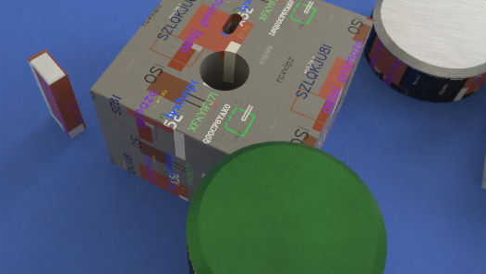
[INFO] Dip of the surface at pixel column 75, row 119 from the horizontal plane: 90 degrees
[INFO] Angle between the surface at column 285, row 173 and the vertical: 90 degrees
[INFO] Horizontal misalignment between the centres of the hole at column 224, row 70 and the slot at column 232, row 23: 3 cm
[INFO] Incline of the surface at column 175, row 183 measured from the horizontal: 90 degrees
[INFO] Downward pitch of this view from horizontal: 59 degrees
